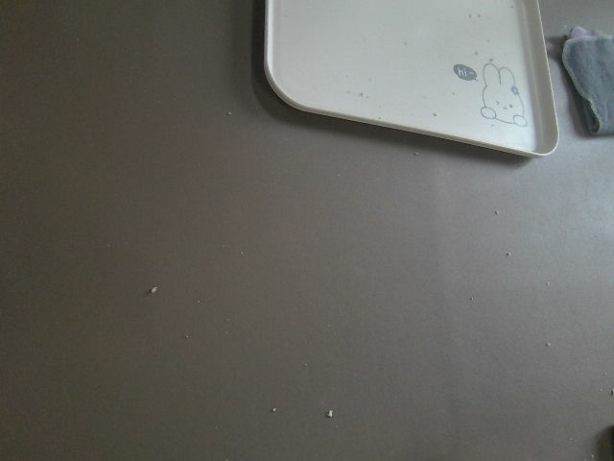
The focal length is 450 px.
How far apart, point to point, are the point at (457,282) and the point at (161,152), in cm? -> The point at (457,282) and the point at (161,152) sit about 25.1 centimeters from each other.
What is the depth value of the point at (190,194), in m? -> From where the picture was taken, the point at (190,194) is about 0.297 meters away.
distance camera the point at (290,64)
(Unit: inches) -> Looking through the camera, the point at (290,64) is about 13.7 inches away.
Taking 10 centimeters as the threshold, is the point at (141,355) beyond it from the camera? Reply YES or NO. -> YES
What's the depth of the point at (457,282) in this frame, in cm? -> The point at (457,282) is at a depth of 37.0 centimeters.
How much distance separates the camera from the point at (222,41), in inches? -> The distance between the lens and the point at (222,41) is 13.0 inches.
